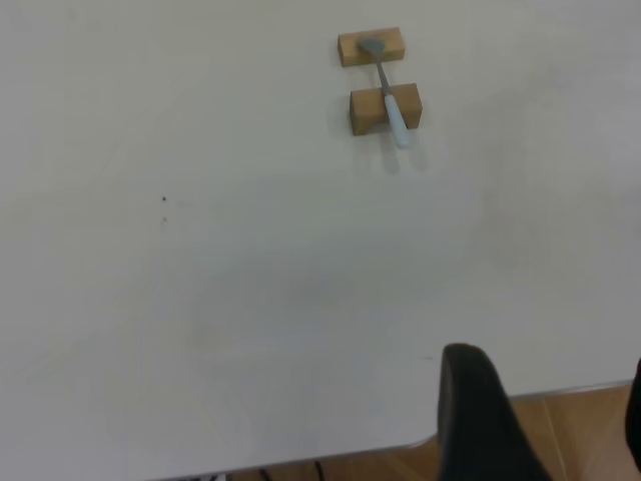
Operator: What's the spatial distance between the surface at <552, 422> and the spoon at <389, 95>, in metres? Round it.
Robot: 0.90
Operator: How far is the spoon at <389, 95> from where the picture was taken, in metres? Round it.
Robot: 0.54
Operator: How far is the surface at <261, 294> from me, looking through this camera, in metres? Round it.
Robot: 0.50
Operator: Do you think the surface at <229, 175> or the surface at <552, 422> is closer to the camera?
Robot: surface at <229, 175>
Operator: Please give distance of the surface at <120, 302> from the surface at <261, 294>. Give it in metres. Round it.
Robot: 0.11
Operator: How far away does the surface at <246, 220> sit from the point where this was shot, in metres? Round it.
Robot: 0.53
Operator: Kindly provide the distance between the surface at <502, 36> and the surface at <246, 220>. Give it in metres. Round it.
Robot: 0.32
